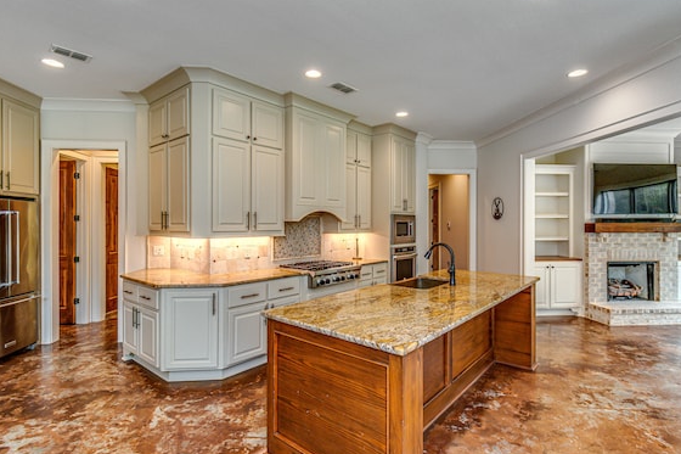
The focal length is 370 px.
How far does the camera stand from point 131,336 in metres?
3.39

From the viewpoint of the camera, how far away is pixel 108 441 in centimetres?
223

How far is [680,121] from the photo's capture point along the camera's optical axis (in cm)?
474

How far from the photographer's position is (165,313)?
301 cm

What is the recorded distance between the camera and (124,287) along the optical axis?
11.4ft

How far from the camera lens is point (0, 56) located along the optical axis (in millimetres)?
2961

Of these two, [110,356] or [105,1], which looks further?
[110,356]

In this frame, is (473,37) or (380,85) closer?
(473,37)

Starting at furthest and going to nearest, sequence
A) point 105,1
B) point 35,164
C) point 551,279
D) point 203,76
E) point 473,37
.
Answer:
point 551,279
point 35,164
point 203,76
point 473,37
point 105,1

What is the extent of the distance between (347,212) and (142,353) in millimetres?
2621

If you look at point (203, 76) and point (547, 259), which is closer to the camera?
point (203, 76)

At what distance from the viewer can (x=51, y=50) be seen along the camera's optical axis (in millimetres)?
2837

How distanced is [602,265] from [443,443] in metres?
4.11

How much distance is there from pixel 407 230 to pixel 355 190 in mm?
1040

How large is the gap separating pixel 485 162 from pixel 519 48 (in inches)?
117

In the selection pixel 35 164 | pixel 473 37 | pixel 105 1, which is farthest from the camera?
pixel 35 164

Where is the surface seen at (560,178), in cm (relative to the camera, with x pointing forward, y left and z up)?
(547, -326, 72)

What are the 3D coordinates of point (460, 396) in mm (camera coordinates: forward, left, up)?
(2772, -904, -1275)

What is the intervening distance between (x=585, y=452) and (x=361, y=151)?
12.3 ft

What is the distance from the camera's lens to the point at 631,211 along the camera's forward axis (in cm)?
489

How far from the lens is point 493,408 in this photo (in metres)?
2.61

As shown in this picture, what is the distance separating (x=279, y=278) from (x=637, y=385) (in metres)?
3.12

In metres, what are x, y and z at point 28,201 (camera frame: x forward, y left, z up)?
(3.81, 3.16, 0.26)
